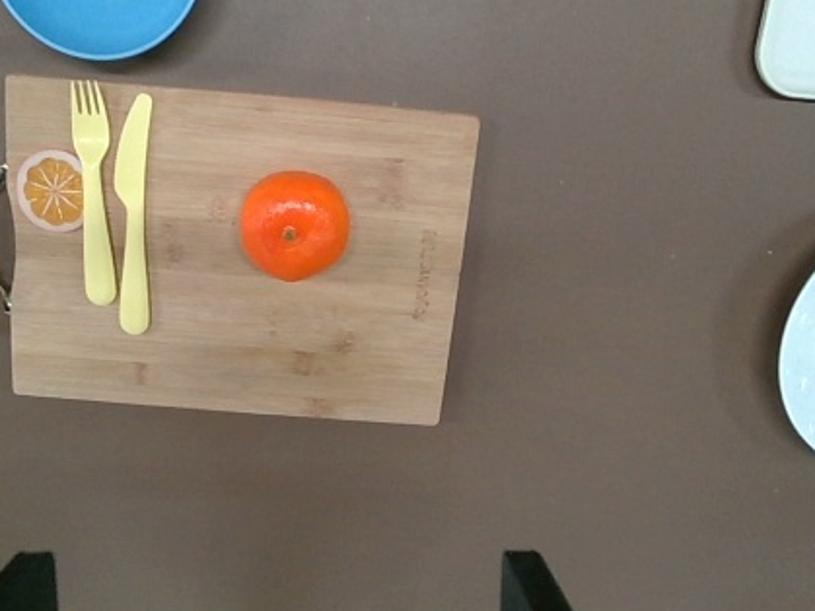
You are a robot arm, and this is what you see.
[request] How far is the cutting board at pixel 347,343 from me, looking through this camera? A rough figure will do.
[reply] 570 mm
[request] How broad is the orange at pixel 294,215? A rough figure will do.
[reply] 70 mm
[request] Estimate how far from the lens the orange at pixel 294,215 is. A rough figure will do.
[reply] 483 mm
